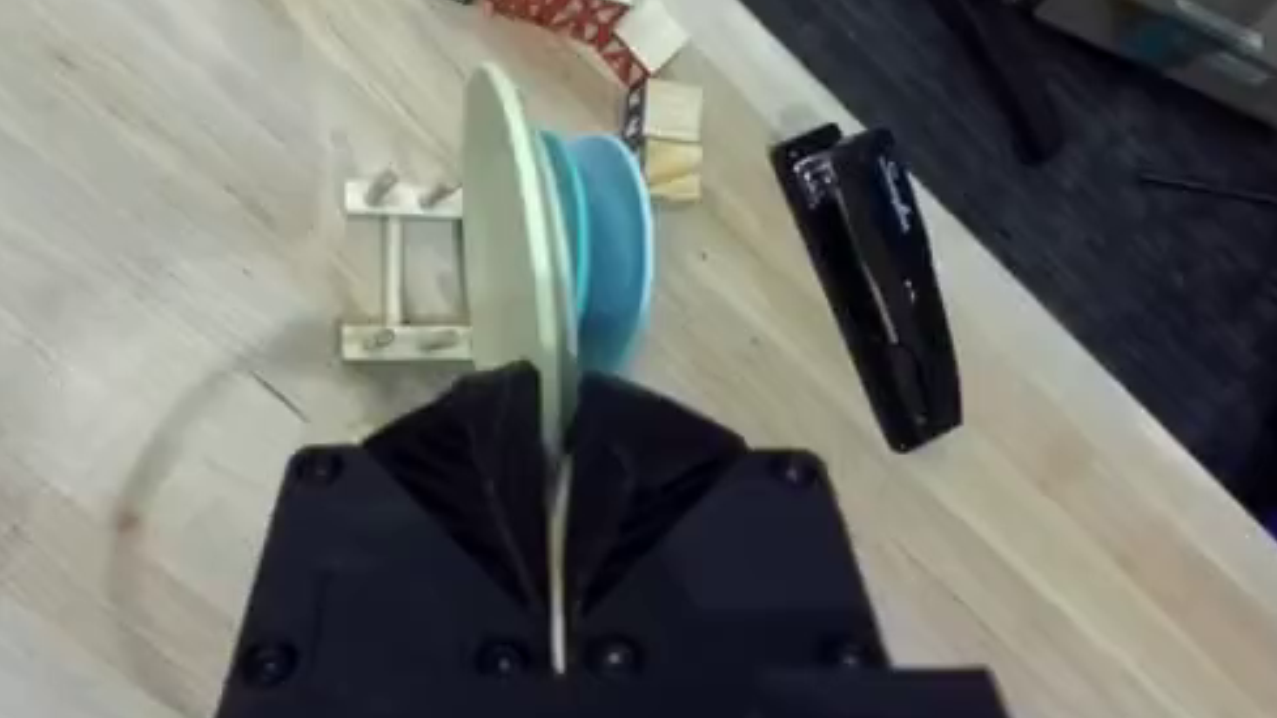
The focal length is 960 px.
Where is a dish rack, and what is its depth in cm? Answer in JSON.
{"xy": [406, 275], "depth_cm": 46.2}
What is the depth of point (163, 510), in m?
0.428
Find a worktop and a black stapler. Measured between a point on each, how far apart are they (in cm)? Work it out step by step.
Worktop: pixel (11, 181), depth ~ 41.6 cm
Black stapler: pixel (878, 285), depth ~ 49.5 cm
Gap in the image plane ~ 40.8 cm
Depth gap = 49.5 - 41.6 = 7.9 cm
Straight-line distance = sqrt(gap in the image plane**2 + depth gap**2) = sqrt(40.8**2 + 7.9**2) = 41.6 cm
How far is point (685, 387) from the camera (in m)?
0.501
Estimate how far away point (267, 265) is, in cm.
44.5
